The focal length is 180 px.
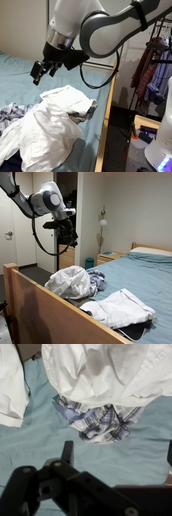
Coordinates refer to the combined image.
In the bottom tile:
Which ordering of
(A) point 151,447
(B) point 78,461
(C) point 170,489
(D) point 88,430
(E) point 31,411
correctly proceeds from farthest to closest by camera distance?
(B) point 78,461, (A) point 151,447, (E) point 31,411, (D) point 88,430, (C) point 170,489

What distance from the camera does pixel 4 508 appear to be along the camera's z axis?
0.262 feet

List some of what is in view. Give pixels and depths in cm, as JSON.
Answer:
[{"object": "blue-white plaid garment", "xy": [102, 425], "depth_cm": 44.5}]

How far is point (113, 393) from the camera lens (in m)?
0.370

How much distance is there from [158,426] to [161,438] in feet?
0.229

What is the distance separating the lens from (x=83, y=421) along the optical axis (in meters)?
0.489

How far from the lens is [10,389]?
482 millimetres

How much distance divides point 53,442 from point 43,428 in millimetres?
79

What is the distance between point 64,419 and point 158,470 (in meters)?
0.489

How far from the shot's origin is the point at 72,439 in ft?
2.173

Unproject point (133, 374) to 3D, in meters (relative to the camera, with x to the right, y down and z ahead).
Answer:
(0.089, -0.105, 0.327)

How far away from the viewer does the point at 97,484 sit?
0.089 metres

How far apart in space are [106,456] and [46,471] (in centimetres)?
63.1

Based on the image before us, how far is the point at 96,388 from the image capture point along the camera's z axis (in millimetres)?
360

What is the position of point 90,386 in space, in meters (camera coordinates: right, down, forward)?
(0.009, -0.090, 0.361)

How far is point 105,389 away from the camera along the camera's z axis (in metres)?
0.360

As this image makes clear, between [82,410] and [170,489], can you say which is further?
[82,410]

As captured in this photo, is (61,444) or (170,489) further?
(61,444)
